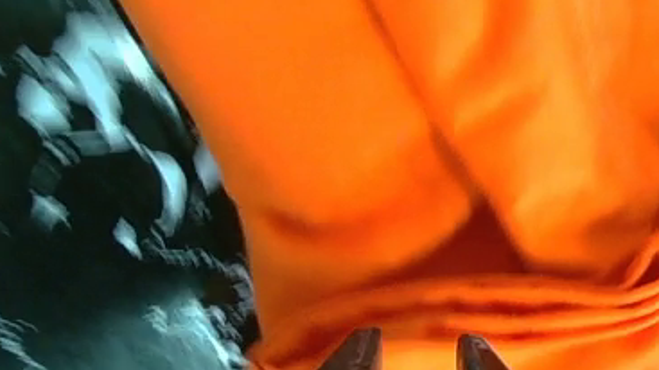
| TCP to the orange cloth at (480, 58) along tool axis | 5.8 cm. |
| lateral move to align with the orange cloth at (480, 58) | 1.4 cm to the right. |
